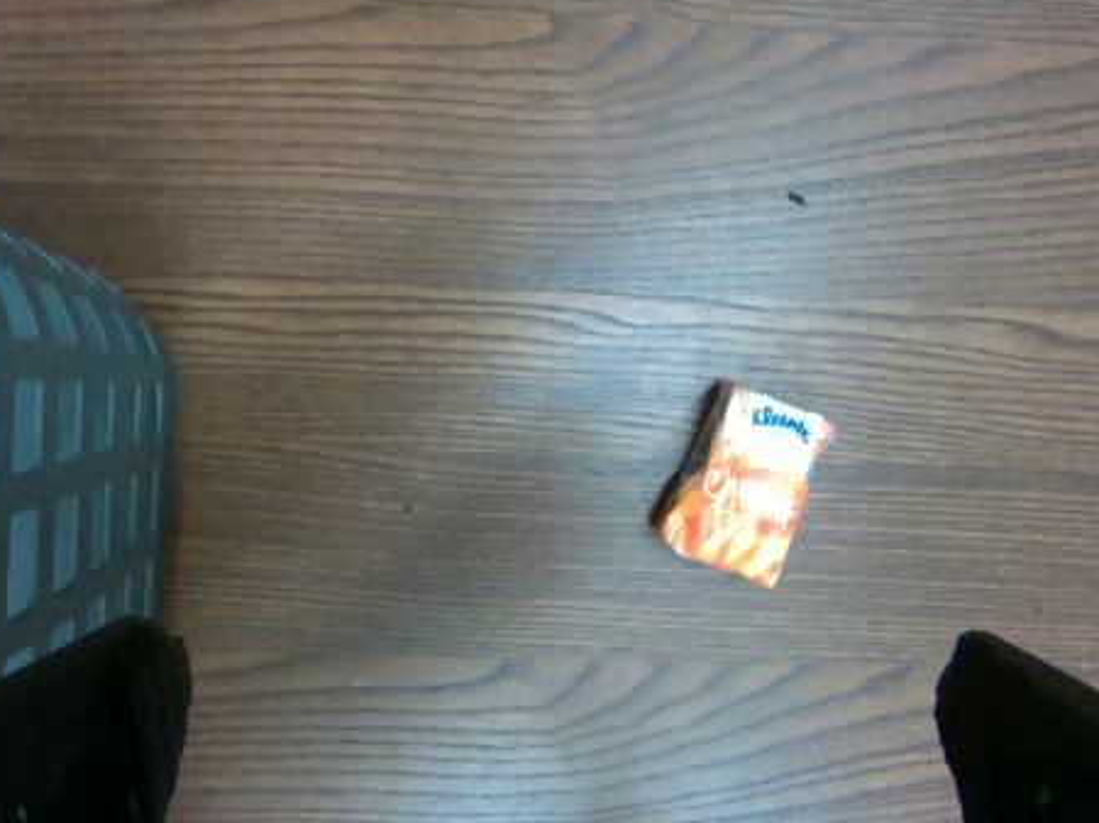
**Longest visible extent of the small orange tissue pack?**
0.073 m

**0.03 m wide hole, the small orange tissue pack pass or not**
no

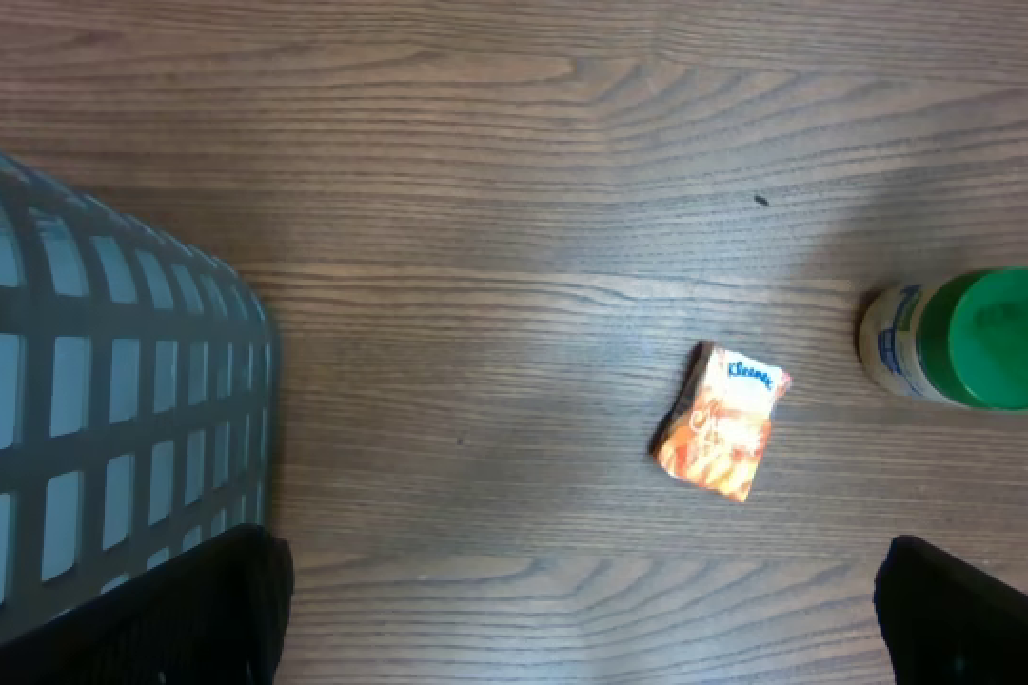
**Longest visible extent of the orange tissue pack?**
0.072 m

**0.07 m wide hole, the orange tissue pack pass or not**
yes

